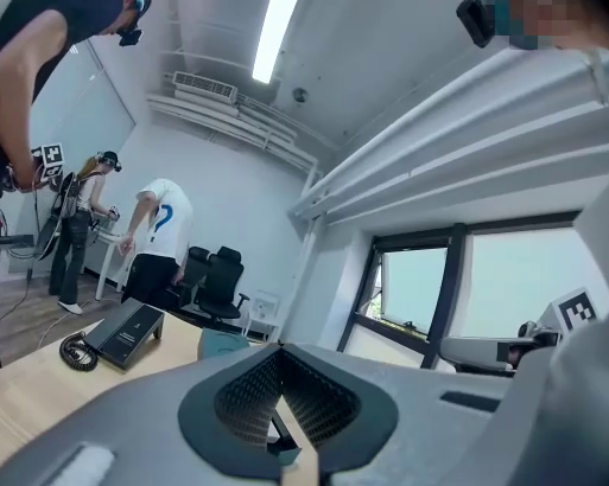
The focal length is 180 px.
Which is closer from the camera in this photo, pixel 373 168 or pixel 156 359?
pixel 156 359

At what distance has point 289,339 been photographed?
226.0cm

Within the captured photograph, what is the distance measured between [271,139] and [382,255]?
84.01 inches

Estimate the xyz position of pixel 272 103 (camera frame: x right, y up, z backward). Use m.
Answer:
(-0.416, 2.065, -2.279)

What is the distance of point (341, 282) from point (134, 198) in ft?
9.836

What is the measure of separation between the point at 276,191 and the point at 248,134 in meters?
0.969

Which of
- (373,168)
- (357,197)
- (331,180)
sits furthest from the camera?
(357,197)

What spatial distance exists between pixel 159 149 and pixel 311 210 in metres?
2.539

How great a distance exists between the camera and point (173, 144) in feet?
7.305

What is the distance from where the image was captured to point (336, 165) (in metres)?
2.657

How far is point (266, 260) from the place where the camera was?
268.1 centimetres

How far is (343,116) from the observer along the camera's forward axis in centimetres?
222.7

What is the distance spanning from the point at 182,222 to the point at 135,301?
934 millimetres

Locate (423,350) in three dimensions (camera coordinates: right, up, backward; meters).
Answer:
(0.865, -0.737, -1.043)

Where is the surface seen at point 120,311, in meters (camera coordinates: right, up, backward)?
(-0.466, -0.167, -0.299)

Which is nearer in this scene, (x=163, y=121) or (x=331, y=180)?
(x=331, y=180)

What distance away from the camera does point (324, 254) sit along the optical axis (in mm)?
2407

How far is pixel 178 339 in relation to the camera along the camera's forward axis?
0.442m

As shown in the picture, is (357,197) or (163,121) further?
(163,121)

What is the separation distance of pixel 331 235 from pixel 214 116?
93.39 inches

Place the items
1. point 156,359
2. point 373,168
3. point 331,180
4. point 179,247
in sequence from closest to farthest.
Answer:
point 156,359
point 179,247
point 373,168
point 331,180

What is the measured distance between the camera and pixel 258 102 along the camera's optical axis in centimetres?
220.4

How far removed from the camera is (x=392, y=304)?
5.951 feet
